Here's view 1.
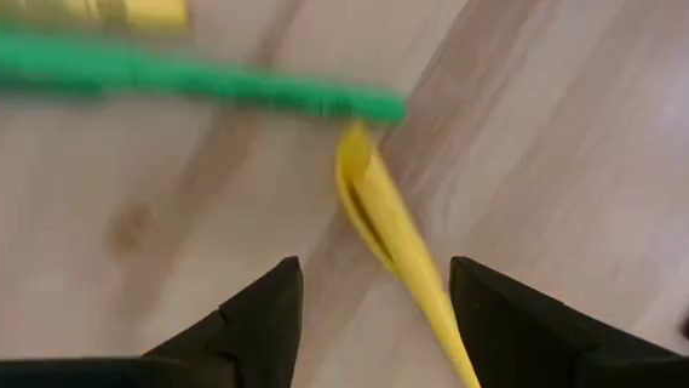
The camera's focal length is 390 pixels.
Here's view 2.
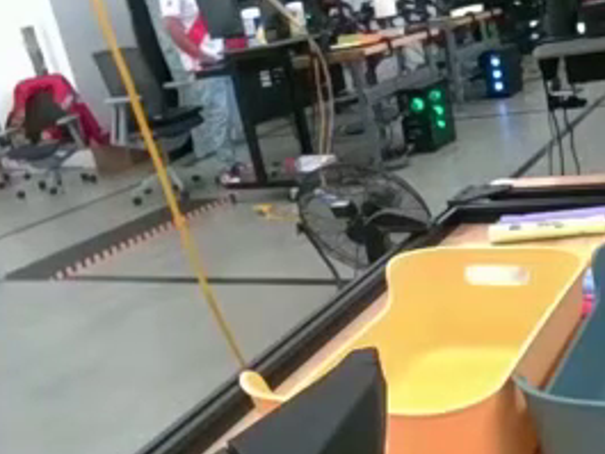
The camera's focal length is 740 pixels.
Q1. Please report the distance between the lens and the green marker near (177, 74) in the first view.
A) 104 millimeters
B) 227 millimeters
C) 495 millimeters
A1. A

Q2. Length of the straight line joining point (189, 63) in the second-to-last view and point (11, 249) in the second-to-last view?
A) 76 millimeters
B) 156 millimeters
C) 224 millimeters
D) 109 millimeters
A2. A

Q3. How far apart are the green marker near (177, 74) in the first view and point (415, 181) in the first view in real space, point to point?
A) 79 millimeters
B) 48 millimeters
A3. A

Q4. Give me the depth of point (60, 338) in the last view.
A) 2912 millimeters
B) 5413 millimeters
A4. A

